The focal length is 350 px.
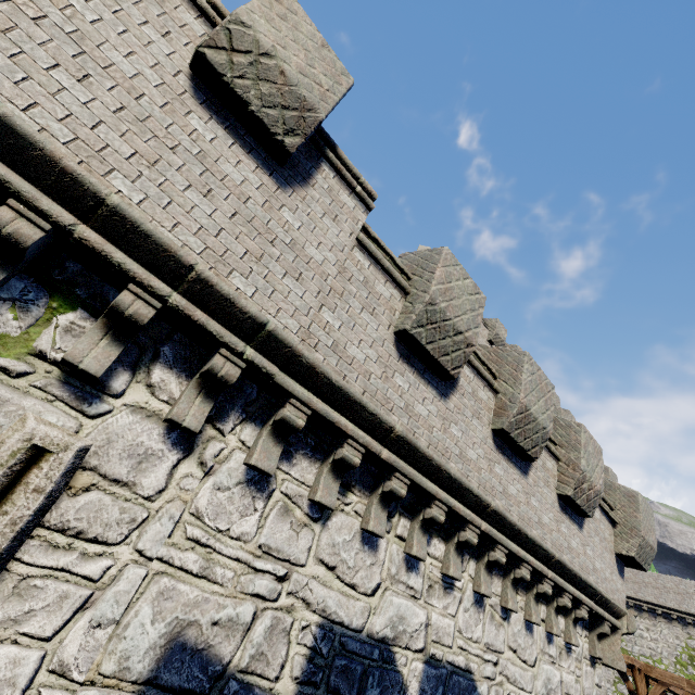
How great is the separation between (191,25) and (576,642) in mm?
13001

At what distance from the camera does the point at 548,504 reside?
7.58 metres

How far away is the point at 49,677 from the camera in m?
2.66

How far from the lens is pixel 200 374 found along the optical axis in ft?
11.8

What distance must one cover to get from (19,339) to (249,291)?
1.98 m

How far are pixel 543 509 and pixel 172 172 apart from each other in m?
8.78

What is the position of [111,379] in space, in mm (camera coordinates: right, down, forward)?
(-2221, 301, 3268)

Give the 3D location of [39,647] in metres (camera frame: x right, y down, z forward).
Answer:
(-2.35, 2.29, 2.65)

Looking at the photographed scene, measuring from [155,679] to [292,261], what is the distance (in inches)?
170

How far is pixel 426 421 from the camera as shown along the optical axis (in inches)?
213

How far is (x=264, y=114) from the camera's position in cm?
404

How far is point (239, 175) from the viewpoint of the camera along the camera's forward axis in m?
4.01

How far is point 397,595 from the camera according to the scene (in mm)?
5035

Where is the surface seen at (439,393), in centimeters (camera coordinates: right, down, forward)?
(152, 77, 576)

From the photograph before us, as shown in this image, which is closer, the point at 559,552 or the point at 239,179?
the point at 239,179

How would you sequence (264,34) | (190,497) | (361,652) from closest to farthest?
(190,497), (264,34), (361,652)

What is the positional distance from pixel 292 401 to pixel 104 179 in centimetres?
279

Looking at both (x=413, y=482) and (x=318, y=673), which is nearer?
(x=318, y=673)

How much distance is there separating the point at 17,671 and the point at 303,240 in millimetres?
4601

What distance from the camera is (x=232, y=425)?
3959mm

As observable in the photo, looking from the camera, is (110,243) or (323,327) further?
(323,327)

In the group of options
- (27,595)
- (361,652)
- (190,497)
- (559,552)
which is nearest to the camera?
(27,595)

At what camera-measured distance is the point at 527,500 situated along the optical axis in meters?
7.00
